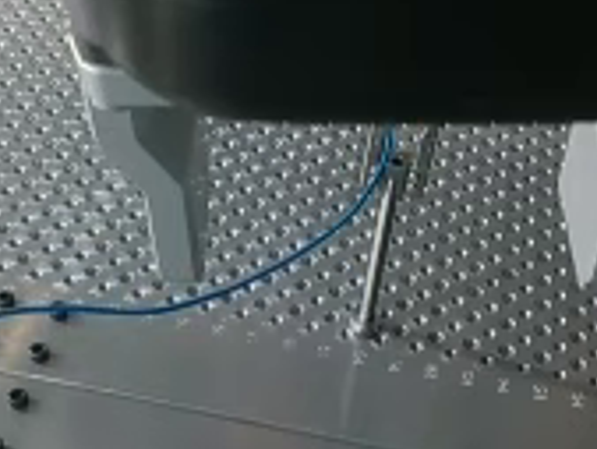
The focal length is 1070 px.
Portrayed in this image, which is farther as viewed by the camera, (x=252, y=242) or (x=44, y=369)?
(x=252, y=242)

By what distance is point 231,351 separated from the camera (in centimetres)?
58.4

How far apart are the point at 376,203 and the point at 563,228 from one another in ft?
0.392

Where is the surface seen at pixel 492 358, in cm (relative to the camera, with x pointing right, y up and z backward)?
(10.8, -7.4, -59.5)

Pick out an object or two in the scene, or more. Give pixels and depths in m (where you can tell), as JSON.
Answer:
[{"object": "post", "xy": [376, 256], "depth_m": 0.564}, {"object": "blue cable", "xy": [79, 309]}]

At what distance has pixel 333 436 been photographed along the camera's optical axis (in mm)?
551

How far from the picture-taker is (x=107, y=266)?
620 mm

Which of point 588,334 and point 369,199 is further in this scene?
point 369,199

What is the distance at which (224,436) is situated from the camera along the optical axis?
54.6 cm

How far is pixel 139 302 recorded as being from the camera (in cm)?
60.3

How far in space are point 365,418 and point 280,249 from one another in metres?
0.128

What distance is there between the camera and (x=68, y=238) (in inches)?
24.99

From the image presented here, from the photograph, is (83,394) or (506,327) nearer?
(83,394)

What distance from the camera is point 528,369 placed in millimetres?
592

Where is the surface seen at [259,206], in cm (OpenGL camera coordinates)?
(-2.4, 1.1, -66.6)

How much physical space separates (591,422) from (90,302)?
28.0cm

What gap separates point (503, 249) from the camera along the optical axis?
657mm

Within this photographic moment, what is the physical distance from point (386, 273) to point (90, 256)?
0.571 feet
